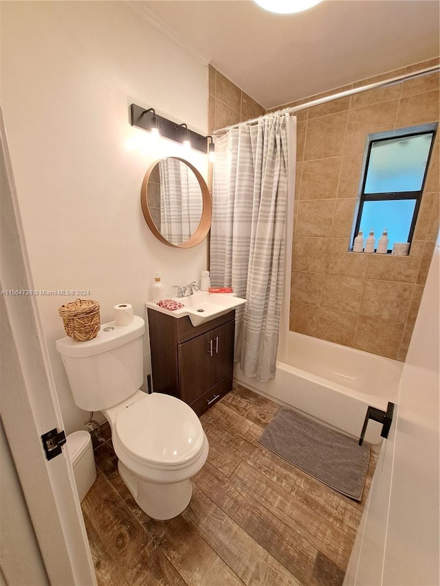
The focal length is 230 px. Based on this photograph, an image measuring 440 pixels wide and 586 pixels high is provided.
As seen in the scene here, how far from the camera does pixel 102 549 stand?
1.04 meters

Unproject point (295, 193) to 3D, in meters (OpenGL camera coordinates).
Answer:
(0.75, 0.98, -2.29)

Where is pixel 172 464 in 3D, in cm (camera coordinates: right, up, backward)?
(-20, -73, -99)

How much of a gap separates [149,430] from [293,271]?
195 centimetres

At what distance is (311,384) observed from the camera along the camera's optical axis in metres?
1.72

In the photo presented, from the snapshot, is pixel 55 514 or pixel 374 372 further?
pixel 374 372

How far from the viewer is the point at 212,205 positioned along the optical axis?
1921mm

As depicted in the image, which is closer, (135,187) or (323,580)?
(323,580)

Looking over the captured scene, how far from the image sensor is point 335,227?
7.00ft

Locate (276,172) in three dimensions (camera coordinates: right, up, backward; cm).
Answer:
(40, 85, -163)

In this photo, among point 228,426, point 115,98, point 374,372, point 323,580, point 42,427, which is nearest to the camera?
point 42,427

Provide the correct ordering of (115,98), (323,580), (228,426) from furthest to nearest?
(228,426)
(115,98)
(323,580)

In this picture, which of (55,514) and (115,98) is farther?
(115,98)

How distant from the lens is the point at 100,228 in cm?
136

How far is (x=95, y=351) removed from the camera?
3.82 feet

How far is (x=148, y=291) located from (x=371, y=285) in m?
1.87

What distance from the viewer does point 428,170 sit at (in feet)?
5.74

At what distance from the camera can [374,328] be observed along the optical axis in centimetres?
207

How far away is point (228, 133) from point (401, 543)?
7.05ft

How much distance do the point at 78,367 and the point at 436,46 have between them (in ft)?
9.69

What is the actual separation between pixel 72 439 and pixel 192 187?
1.80 m

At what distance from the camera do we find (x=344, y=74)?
5.93 feet

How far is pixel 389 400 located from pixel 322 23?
2.39 meters
